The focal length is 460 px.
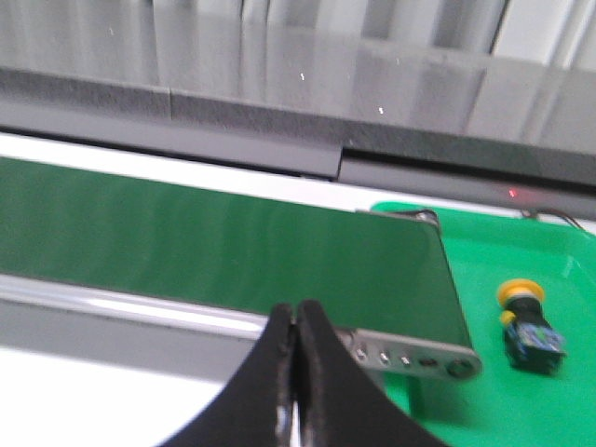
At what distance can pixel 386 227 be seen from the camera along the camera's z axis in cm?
40.1

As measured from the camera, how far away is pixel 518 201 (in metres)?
0.600

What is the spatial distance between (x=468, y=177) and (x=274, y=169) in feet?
0.826

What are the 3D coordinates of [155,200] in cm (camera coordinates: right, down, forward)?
(-11.9, -1.0, 39.3)

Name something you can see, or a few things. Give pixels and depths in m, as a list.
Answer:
- button (519, 290): 0.409 m
- green tray (560, 391): 0.355 m

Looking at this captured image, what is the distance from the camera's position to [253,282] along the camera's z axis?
0.320m

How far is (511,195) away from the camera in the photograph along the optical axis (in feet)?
1.957

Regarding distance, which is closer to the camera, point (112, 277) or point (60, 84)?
point (112, 277)

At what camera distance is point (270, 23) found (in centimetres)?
106.4

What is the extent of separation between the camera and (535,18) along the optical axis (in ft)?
3.349

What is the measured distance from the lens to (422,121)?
0.583m

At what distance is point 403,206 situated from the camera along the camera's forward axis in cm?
51.5

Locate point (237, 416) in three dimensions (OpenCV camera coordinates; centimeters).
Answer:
(-0.8, 3.0, 6.7)

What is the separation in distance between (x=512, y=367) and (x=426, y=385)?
0.080 m

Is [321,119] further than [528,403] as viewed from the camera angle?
Yes

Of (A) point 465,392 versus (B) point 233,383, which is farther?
(A) point 465,392

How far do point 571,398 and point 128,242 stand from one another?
0.353 m

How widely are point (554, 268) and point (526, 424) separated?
0.231m
